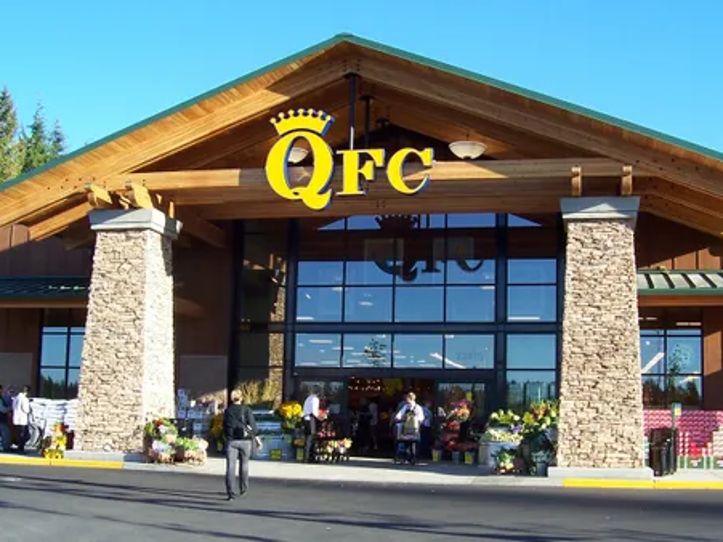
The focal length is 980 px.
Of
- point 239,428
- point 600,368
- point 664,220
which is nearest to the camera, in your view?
point 239,428

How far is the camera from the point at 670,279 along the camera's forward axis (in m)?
21.9

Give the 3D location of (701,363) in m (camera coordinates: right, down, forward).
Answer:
(7.98, 2.16, 22.69)

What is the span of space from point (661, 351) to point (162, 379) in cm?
1155

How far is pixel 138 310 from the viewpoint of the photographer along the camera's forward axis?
21092 mm

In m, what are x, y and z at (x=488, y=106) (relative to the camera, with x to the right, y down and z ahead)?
(2.53, -3.28, 19.46)

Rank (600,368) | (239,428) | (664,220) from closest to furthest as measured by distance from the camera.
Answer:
(239,428)
(600,368)
(664,220)

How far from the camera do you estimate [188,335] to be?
25.1m

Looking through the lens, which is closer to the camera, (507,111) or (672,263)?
(507,111)

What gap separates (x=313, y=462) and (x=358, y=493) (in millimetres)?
6069

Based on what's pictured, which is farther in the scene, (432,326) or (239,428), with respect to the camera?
(432,326)

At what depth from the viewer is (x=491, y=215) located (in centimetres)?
2373

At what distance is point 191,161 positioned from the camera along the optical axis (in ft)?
73.3

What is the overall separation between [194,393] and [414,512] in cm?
1238

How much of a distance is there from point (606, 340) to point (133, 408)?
9.86 metres

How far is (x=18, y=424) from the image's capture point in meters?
22.8

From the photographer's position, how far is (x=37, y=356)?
27095mm

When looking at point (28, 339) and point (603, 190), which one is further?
point (28, 339)

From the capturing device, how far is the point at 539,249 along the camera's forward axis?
76.8 ft

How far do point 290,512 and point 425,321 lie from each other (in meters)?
10.9

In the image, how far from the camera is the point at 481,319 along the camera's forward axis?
23.5m

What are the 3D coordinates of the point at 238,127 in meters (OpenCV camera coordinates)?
(-2.66, -3.10, 21.30)

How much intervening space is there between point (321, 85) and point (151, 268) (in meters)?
5.39
